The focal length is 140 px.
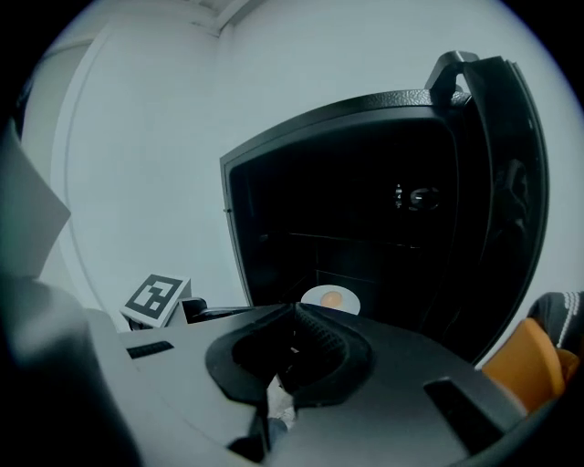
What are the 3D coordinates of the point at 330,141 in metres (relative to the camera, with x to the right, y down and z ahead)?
(0.046, -0.115, 0.150)

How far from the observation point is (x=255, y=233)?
1.008 ft

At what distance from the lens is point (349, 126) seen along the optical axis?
118mm

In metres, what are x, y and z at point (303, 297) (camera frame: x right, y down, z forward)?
(0.028, 0.183, 0.372)

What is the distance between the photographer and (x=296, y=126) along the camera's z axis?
5.82 inches

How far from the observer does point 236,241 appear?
0.927 ft

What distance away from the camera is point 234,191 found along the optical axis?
258 millimetres

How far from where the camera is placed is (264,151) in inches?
7.38

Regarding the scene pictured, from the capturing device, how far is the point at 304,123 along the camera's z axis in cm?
14.1

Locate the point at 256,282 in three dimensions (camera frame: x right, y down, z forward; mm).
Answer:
(-91, 121, 326)

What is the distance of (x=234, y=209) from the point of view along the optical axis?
0.861ft

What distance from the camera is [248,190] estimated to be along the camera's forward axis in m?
0.280
